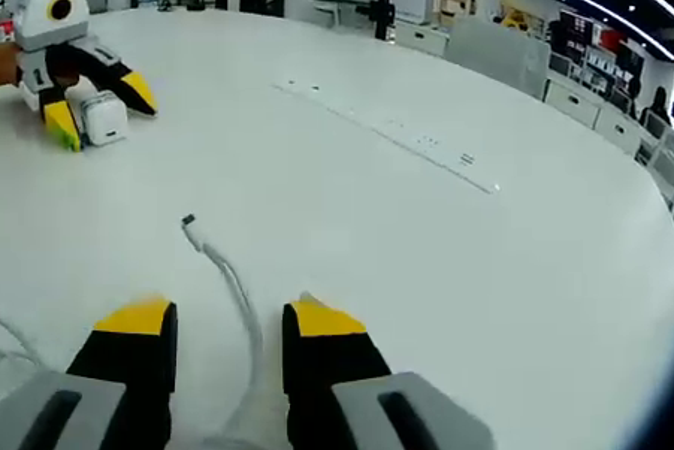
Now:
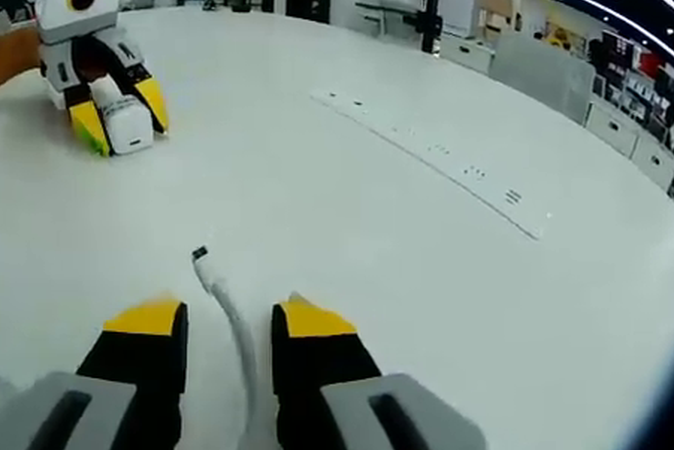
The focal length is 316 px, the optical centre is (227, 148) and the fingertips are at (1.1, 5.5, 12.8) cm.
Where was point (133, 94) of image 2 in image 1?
[110, 90]
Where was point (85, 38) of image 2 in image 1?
[61, 45]
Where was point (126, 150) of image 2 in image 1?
[102, 141]
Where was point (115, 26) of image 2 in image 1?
[87, 33]
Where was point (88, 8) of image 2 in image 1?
[66, 17]
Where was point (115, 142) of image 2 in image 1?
[92, 134]
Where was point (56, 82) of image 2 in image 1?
[31, 85]
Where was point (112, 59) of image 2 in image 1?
[91, 61]
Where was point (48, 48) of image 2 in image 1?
[26, 55]
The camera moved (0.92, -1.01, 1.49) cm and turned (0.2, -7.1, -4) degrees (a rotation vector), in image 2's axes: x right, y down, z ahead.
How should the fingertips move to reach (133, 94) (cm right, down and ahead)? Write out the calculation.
In image 1: (110, 90)
Lens distortion: too large to triangulate
Depth ≈ 26.9 cm
Right of the camera ≈ -8.3 cm
Down from the camera ≈ -4.7 cm
Offset = (right, down, depth) - fingertips = (-8.3, -4.7, 26.9) - (1.1, 5.5, 12.8) = (-9.4, -10.2, 14.1) cm
Between the fingers? no
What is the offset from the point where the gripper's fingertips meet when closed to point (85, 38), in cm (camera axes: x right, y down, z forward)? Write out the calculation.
In image 1: (61, 45)
Lens distortion: too large to triangulate
Depth ≈ 27.5 cm
Right of the camera ≈ -13.9 cm
Down from the camera ≈ -10.8 cm
Offset = (right, down, depth) - fingertips = (-13.9, -10.8, 27.5) - (1.1, 5.5, 12.8) = (-15.0, -16.3, 14.7) cm
Between the fingers? no
